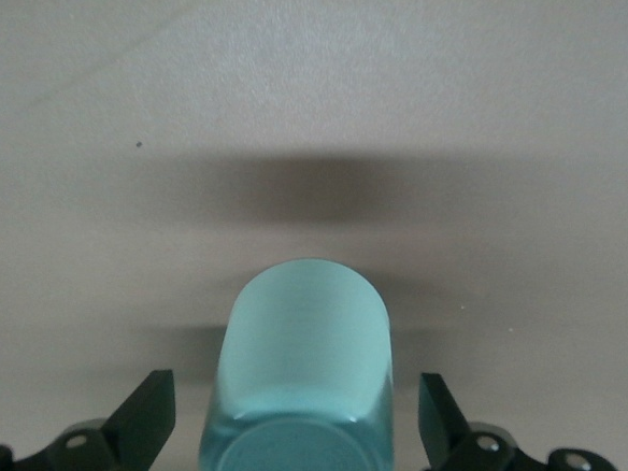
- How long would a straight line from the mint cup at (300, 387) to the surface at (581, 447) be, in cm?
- 18.4 cm
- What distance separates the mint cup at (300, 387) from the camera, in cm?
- 11.0 cm
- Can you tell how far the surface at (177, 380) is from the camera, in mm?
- 202 mm
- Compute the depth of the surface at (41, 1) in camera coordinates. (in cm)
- 16.0 cm
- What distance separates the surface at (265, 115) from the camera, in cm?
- 16.8 cm
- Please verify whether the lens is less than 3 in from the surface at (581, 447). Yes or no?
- no
